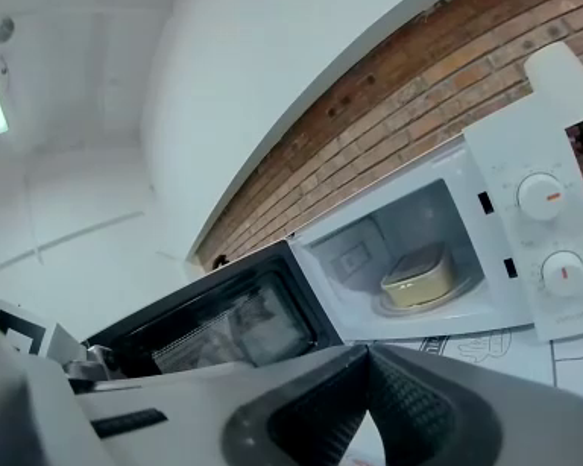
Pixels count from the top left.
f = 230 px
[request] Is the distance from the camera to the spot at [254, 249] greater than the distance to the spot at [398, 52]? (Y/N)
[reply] Y.
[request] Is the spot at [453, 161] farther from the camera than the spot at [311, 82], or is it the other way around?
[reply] In terms of distance to the camera, between the spot at [453, 161] and the spot at [311, 82] the larger belongs to the spot at [311, 82].
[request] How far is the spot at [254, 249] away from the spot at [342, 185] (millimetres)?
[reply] Measured point to point, the spot at [254, 249] and the spot at [342, 185] are 892 millimeters apart.
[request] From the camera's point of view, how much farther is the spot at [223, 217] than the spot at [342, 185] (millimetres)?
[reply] The spot at [223, 217] is more remote from the camera than the spot at [342, 185] by 890 millimeters.
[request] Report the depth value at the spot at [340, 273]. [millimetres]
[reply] Seen from the camera, the spot at [340, 273] lies at a depth of 493 millimeters.
